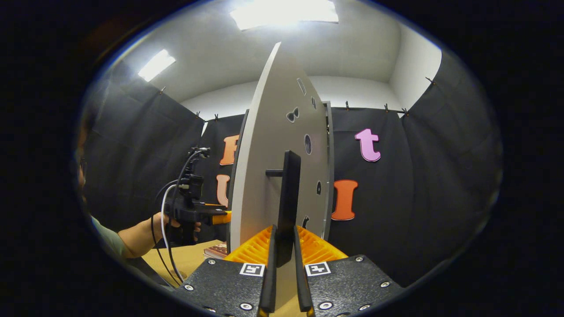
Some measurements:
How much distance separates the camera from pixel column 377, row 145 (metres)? 0.94 meters.
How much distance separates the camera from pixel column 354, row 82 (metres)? 1.82 meters.
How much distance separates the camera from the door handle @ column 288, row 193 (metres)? 0.16 meters.
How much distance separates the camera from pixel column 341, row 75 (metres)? 1.91 meters.
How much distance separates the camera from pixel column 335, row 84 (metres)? 1.88 meters.
